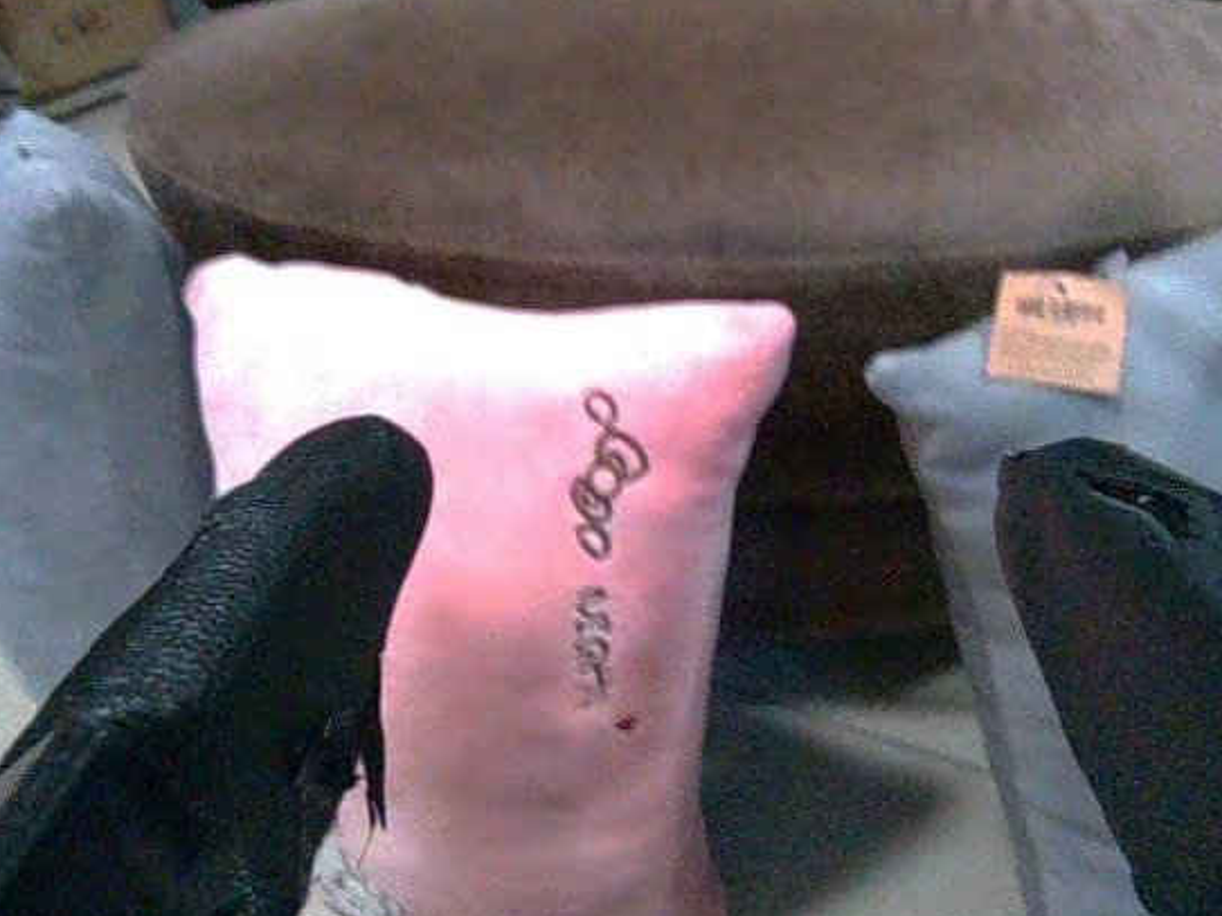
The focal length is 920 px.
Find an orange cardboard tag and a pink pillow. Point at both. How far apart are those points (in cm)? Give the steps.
Orange cardboard tag: pixel (1058, 336), depth ≈ 31.4 cm
Pink pillow: pixel (588, 437), depth ≈ 34.4 cm
Difference across the image ≈ 16.7 cm
Depth difference = 34.4 - 31.4 = 3.0 cm
Total distance = √(difference across the image² + depth difference²) = √(16.7² + 3.0²) = 17.0 cm
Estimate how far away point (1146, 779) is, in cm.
7.6
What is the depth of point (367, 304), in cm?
39.1
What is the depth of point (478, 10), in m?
0.504
